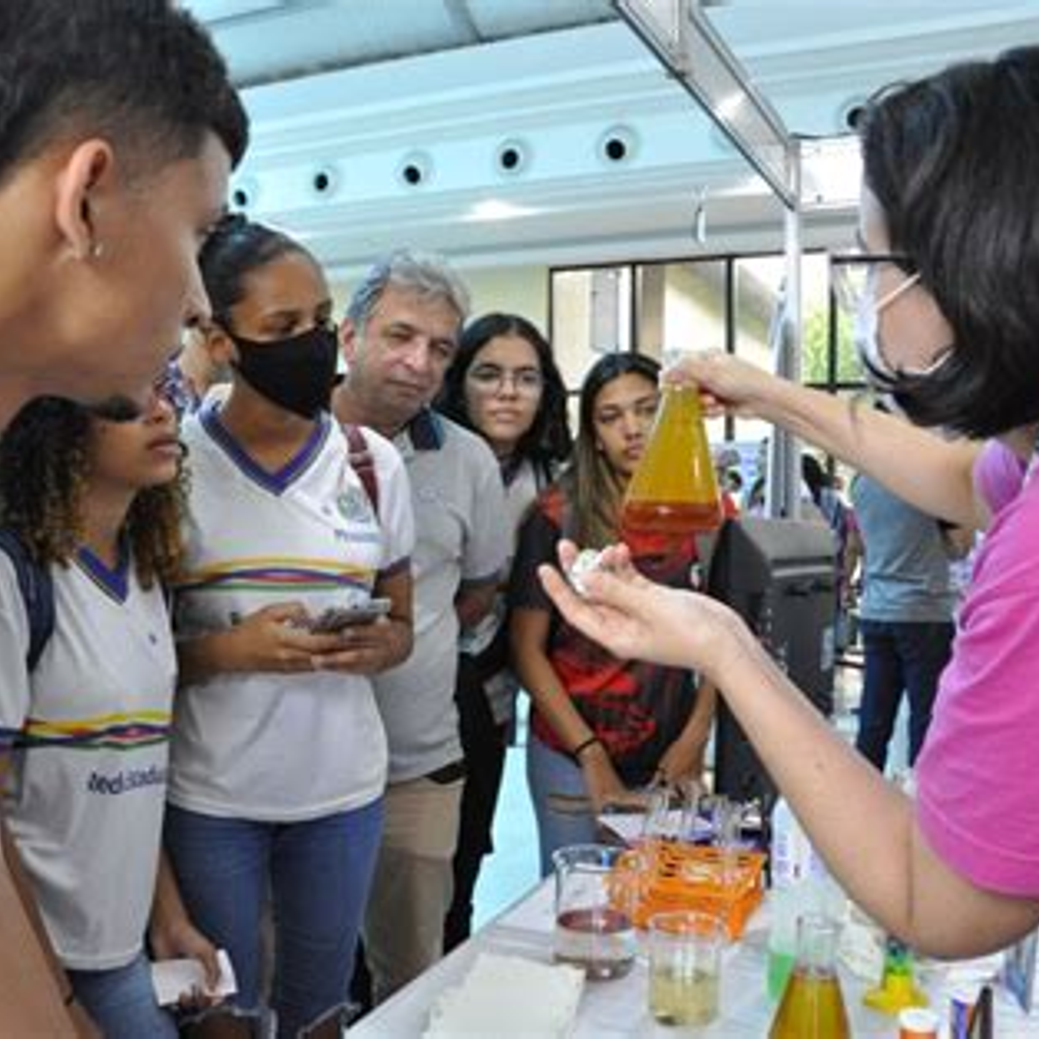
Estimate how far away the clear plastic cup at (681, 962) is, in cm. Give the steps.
Edge pixels: (686, 910), (686, 1028)
Physical size ≈ 11.8 cm
Size in the image = 1028 − 910 = 118 px
Focal length ≈ 1180 px
Depth = focal length × physical size / size in the image = 1180 × 11.8 / 118 = 118.0 cm
